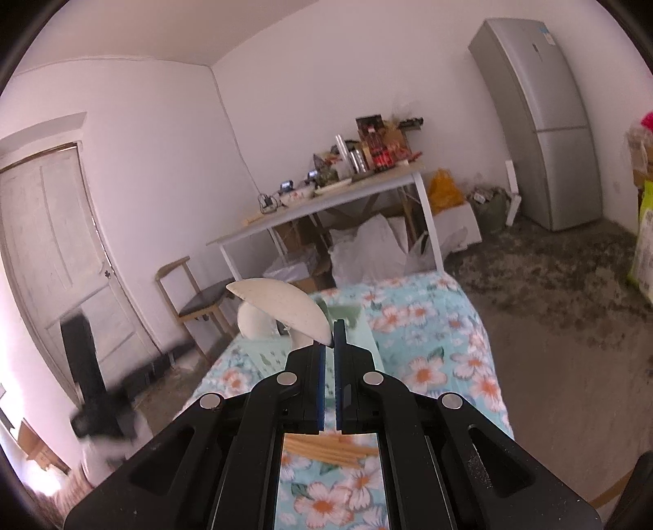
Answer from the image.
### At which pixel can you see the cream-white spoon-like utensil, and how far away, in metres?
(282,304), 0.11m

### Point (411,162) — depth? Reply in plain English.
The z-distance from the camera to point (411,162) is 1.34m.

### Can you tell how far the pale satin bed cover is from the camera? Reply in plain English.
I'd need a view that shows the pale satin bed cover, and this one doesn't.

